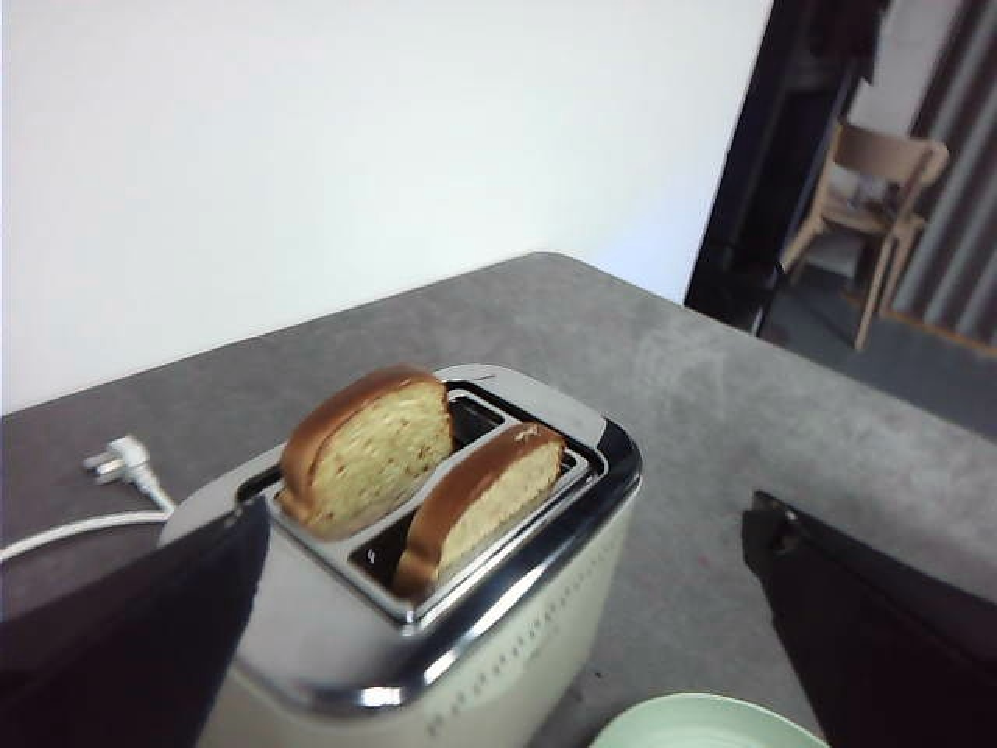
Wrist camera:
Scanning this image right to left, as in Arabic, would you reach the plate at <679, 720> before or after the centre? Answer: before
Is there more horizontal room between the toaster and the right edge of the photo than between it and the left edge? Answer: yes
